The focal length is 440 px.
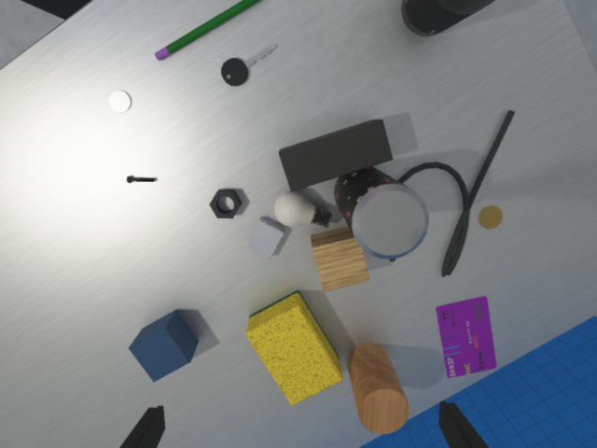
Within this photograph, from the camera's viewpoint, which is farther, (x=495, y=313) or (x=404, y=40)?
(x=495, y=313)

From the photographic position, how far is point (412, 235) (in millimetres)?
298

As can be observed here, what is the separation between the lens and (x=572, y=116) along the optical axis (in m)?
0.413

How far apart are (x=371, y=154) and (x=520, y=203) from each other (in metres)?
0.175

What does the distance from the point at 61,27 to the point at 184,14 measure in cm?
10.9

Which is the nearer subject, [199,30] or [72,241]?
[199,30]

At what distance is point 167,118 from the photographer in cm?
40.7

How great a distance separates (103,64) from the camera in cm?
39.5

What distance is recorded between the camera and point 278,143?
41.4 centimetres

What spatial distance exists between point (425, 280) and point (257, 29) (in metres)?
0.290

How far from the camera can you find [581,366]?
28.16 inches

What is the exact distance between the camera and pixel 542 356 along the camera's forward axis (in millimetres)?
780

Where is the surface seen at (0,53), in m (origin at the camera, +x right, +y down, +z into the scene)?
(-0.728, -0.417, 1.078)

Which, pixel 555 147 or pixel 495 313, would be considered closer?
pixel 555 147

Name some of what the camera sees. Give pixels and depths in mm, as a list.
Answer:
- cube (339, 259): 396 mm
- bulb (299, 211): 398 mm
- can (381, 213): 294 mm
- block (336, 154): 367 mm
- nut (221, 212): 417 mm
- cylinder (377, 389): 386 mm

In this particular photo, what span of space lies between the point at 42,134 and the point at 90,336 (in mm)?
206

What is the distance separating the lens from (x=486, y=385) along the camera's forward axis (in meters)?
0.797

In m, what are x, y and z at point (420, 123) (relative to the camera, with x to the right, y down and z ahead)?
(0.115, -0.094, 0.412)
